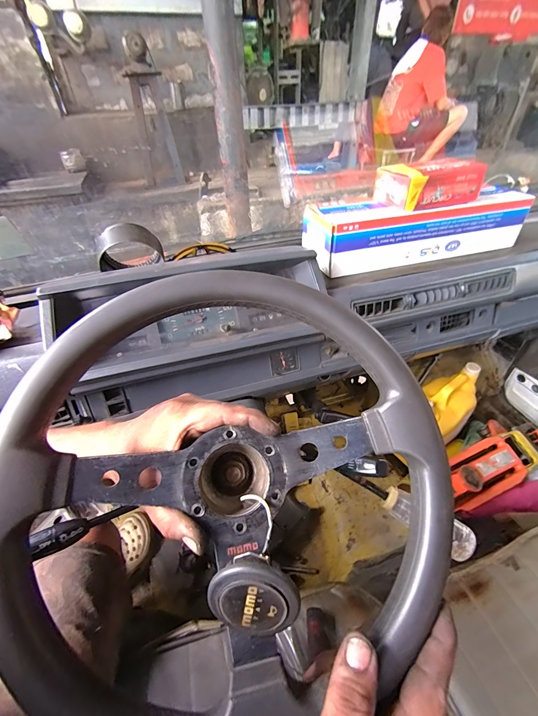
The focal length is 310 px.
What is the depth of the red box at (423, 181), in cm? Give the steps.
Edge pixels: (373, 191), (484, 178)
Physical span: about 19.2 cm
Span in the image = sqrt((484 - 373)^2 + (191 - 178)^2) = 112 px
Depth = focal length * physical span / span in the image = 310 * 19.2 / 112 = 53.1 cm
